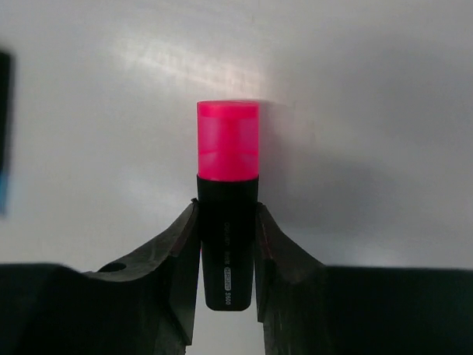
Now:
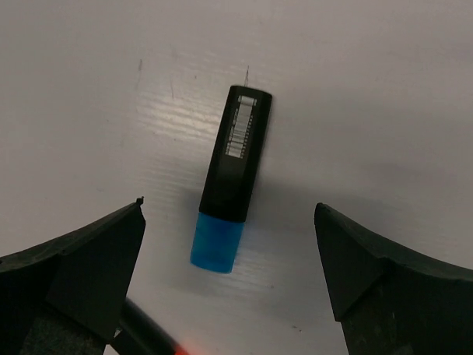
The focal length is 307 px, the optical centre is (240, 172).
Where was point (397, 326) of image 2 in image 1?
on the gripper
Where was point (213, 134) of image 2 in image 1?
out of view
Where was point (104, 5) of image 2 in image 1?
out of view
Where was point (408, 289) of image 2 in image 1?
on the gripper
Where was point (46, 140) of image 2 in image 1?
out of view
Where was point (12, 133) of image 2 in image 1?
out of view
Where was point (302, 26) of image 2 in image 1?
out of view
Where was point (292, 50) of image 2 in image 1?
out of view
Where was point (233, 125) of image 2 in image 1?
out of view
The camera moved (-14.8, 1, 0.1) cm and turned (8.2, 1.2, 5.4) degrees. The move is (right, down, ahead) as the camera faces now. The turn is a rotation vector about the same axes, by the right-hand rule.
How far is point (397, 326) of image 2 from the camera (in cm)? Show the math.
In image 1: it moves with the camera, so can't triangulate
Depth by eye ≈ 7.1 cm
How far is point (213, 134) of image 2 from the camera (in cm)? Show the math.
In image 1: out of view, so can't triangulate
Depth by eye ≈ 17.8 cm
